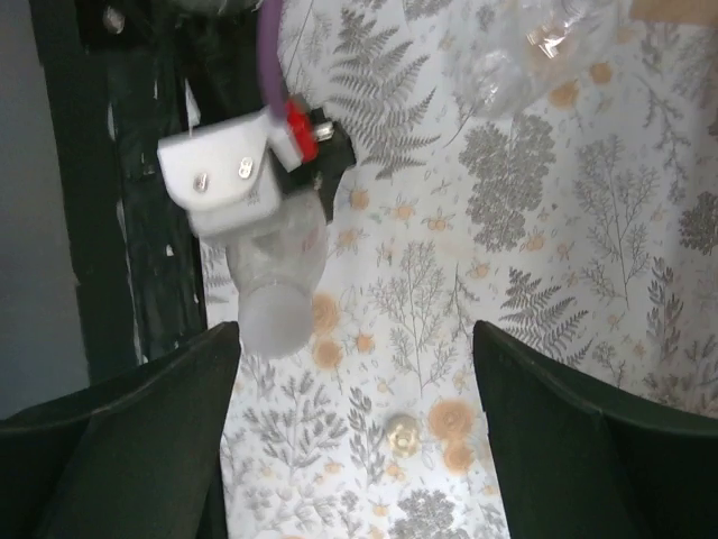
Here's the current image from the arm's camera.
Write the position of the bottle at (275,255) relative to the camera as x, y, z, in cm, using the axes x right, y down, z forward.
(-4.0, -0.9, 20.9)

